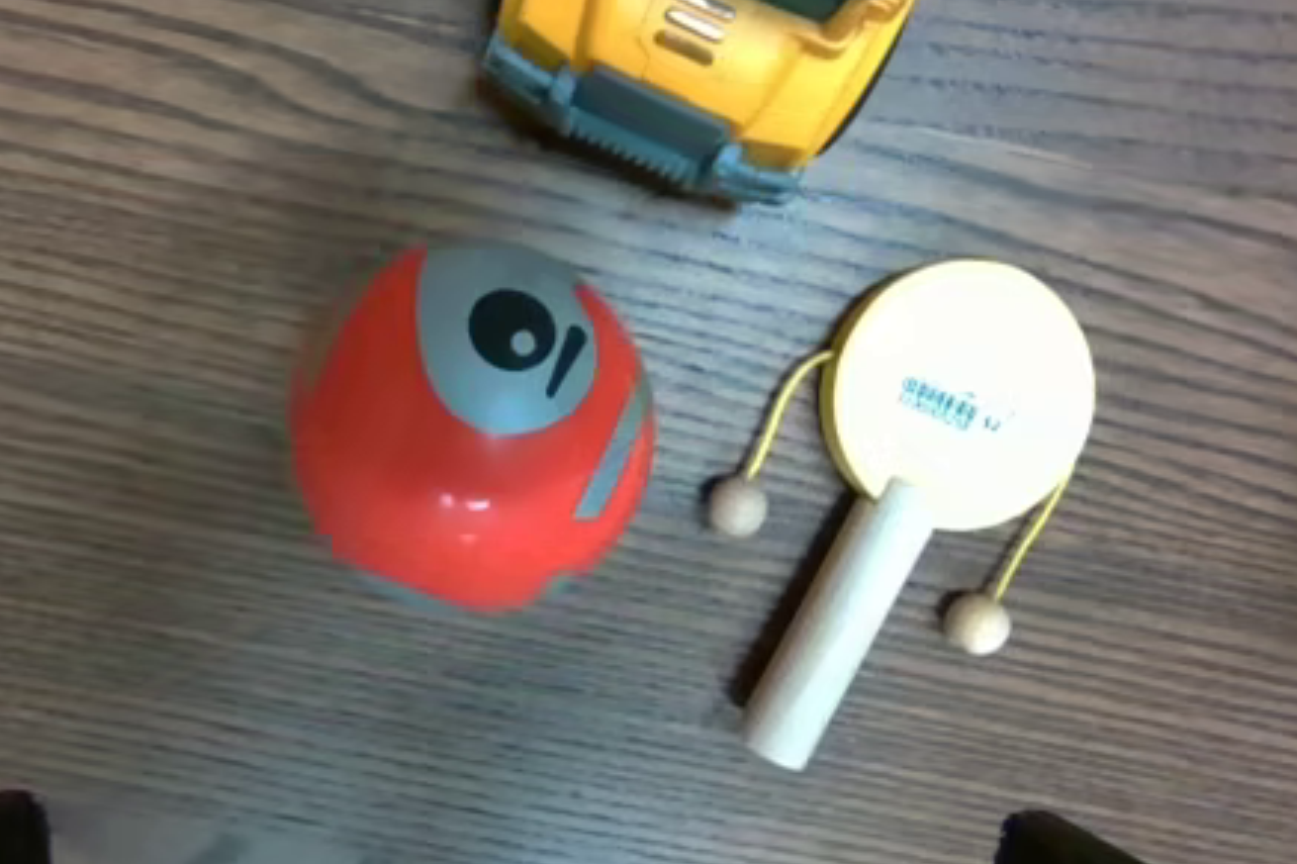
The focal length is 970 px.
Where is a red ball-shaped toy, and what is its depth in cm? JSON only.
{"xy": [473, 405], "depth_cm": 12.8}
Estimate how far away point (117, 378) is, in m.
0.18
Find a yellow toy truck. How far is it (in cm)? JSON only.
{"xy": [704, 66], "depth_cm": 13.6}
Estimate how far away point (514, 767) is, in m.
0.20
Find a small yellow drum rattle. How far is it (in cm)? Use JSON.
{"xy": [960, 378], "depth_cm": 17.8}
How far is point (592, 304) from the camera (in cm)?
14.3
